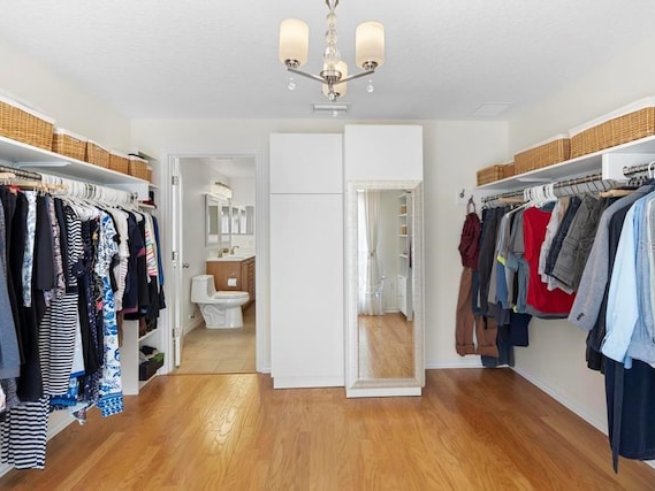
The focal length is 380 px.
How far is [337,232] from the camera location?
3.25 m

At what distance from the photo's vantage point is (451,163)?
147 inches

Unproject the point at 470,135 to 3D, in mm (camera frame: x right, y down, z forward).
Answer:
(1406, -1087, 3728)

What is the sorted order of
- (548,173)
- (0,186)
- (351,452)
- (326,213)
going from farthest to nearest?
(326,213), (548,173), (351,452), (0,186)

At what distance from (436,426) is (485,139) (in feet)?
8.78

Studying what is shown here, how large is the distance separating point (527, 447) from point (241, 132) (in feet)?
11.0

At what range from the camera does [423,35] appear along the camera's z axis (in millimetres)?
2126

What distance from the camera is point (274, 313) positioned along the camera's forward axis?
3.24m

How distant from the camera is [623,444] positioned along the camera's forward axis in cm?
153

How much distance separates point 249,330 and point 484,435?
340 centimetres

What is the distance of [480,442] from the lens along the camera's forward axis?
7.75 feet

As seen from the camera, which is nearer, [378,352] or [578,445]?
[578,445]

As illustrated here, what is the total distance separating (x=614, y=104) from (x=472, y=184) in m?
1.43

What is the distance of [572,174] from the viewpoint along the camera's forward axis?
8.84 ft

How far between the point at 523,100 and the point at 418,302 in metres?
1.90

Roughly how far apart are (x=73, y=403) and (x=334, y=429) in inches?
60.6

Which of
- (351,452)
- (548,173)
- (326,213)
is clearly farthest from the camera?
(326,213)

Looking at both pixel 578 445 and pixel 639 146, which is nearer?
pixel 639 146

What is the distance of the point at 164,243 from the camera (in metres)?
3.67

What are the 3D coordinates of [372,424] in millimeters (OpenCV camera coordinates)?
(308, 1229, 2610)

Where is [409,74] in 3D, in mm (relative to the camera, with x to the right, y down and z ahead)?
(571, -1196, 2652)

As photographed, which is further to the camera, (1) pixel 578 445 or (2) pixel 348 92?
(2) pixel 348 92

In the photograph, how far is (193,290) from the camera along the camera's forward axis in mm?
5134
